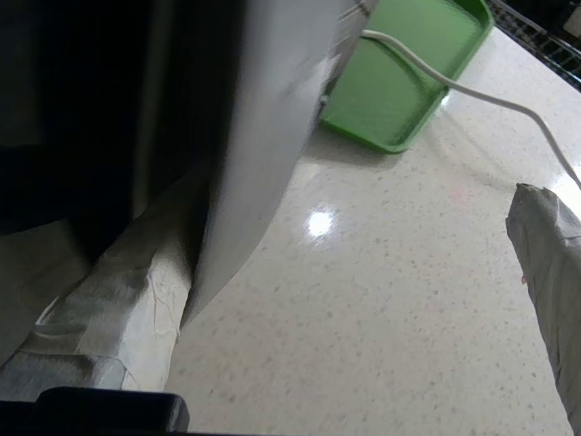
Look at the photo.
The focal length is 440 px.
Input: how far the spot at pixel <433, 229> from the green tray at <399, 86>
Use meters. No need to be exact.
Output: 0.17
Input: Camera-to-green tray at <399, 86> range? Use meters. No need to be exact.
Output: 0.44
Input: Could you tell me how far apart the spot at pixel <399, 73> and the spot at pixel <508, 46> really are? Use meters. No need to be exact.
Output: 0.24
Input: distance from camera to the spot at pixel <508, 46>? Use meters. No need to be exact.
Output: 0.57
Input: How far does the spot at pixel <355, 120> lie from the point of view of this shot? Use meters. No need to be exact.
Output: 0.38
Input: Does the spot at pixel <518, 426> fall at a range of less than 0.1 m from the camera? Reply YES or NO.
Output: NO
